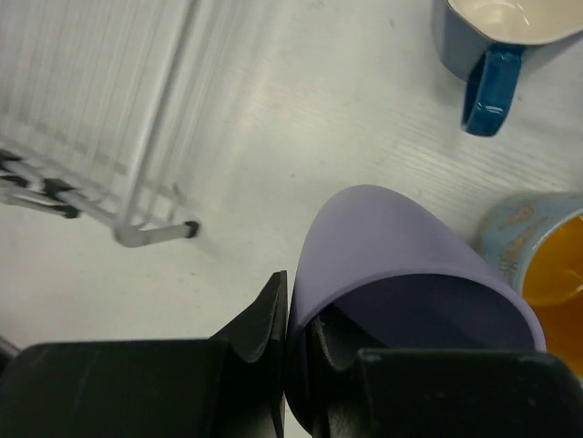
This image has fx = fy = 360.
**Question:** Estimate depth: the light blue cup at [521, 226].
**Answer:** It's 18.0 centimetres away.

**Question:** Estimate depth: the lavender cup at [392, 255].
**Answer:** It's 9.7 centimetres away.

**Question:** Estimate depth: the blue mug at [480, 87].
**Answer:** It's 16.8 centimetres away.

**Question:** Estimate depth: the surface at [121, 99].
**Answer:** It's 33.9 centimetres away.

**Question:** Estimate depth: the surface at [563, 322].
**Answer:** It's 24.3 centimetres away.

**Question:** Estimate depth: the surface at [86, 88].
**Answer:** It's 34.9 centimetres away.

